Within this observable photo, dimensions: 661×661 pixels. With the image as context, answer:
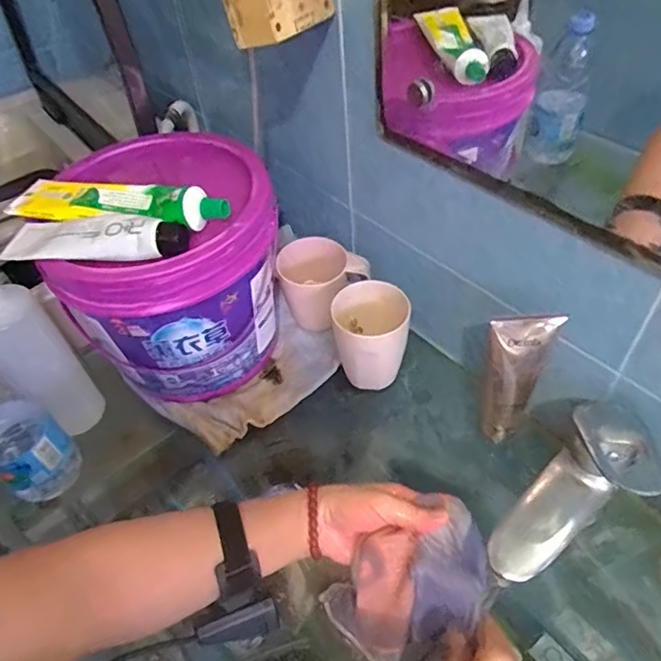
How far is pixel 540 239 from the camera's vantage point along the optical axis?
0.444 meters

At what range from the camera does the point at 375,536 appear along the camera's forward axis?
1.487 feet

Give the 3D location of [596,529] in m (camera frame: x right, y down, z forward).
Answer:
(0.239, 0.179, 0.485)

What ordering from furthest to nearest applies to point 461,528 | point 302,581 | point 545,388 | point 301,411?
1. point 302,581
2. point 301,411
3. point 545,388
4. point 461,528

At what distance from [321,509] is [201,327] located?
0.202m

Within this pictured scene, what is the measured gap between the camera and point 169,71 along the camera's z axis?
1001mm

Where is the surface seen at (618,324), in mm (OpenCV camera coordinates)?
(222, -4, 426)

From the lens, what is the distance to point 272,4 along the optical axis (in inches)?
17.25

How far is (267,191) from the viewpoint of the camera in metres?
0.517

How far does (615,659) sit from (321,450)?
51.0 cm

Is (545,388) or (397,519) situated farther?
(545,388)

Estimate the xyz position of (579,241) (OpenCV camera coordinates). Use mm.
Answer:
(184, -65, 412)

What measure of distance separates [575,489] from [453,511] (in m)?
0.101

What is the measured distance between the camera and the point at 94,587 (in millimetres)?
364

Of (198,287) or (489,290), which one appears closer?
(198,287)

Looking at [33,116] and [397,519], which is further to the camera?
[33,116]

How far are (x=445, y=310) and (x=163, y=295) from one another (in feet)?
0.998

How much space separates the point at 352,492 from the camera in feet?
1.513

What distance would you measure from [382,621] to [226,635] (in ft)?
0.438

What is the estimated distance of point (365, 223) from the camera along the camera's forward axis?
65.2cm

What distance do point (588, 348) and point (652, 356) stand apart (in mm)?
51

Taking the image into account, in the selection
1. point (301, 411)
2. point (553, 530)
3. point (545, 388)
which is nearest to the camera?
point (553, 530)

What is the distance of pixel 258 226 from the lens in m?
0.499
